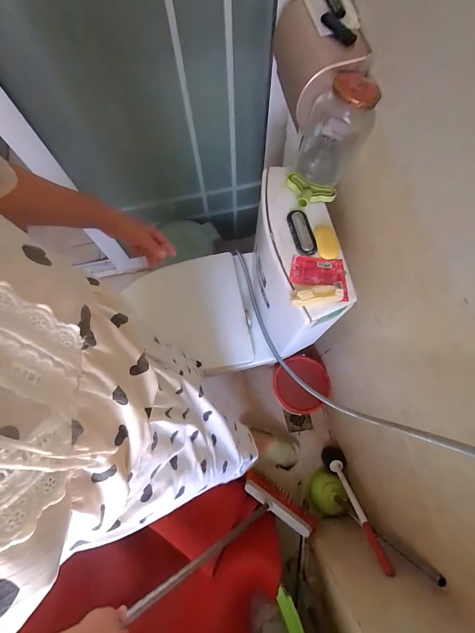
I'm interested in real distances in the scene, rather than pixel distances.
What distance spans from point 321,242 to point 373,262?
0.19 metres

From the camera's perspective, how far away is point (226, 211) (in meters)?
1.23

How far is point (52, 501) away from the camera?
0.18m

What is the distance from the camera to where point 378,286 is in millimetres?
696

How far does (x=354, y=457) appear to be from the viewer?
3.518 ft

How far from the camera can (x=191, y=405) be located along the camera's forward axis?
1.780ft

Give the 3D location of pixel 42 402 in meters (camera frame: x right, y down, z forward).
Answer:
(-0.126, 0.055, 0.179)

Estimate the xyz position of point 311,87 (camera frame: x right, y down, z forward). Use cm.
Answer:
(13.1, -40.7, 52.5)

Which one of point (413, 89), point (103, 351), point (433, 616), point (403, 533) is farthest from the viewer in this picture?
point (403, 533)

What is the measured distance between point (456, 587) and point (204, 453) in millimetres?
617

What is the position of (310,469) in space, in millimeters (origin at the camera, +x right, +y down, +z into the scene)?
(303, 643, 1185)

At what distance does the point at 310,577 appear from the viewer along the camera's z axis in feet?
3.48

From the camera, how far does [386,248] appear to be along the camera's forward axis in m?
0.67

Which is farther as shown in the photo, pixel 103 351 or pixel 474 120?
pixel 474 120

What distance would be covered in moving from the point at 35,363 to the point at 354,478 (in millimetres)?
1158

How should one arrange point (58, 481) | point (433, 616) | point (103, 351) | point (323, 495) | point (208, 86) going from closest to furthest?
point (58, 481), point (103, 351), point (433, 616), point (208, 86), point (323, 495)

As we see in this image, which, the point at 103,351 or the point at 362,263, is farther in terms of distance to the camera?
the point at 362,263

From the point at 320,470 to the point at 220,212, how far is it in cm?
115.7

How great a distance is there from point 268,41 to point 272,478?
1411 millimetres

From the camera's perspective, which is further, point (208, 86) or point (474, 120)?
point (208, 86)

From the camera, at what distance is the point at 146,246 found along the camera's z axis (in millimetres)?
537

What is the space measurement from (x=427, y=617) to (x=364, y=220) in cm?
86.0

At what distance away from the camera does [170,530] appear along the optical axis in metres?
0.94
